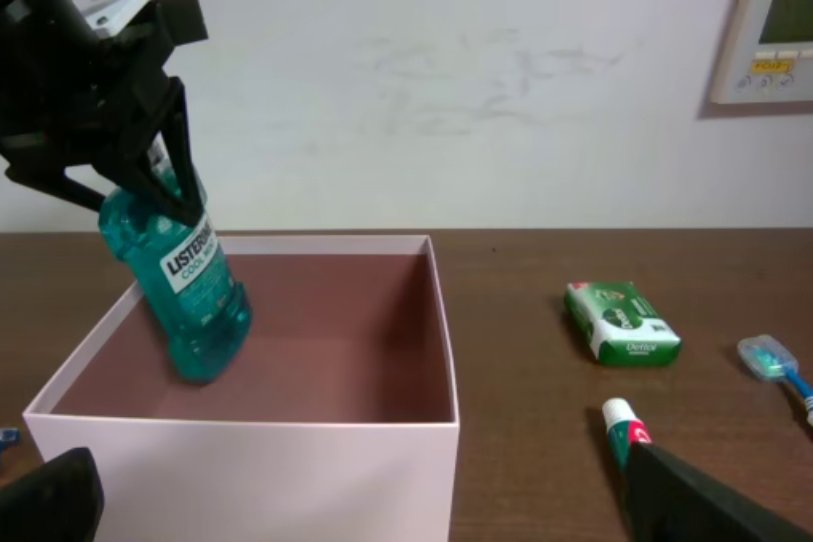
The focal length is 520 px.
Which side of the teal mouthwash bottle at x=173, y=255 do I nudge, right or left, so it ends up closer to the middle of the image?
left
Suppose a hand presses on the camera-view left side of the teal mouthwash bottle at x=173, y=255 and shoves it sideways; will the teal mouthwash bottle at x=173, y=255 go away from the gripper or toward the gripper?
toward the gripper
